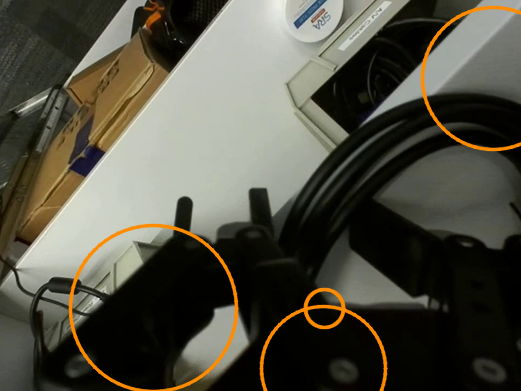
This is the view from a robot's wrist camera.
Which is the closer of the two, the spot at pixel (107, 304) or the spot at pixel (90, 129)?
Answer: Looks like the spot at pixel (107, 304).
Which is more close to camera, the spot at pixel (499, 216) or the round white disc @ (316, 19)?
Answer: The spot at pixel (499, 216) is closer to the camera.
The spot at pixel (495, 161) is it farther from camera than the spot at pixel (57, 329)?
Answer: No
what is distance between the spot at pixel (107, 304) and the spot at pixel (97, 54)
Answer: The distance is about 127.5 cm.
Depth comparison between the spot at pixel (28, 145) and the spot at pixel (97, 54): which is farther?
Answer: The spot at pixel (97, 54) is the more distant one.
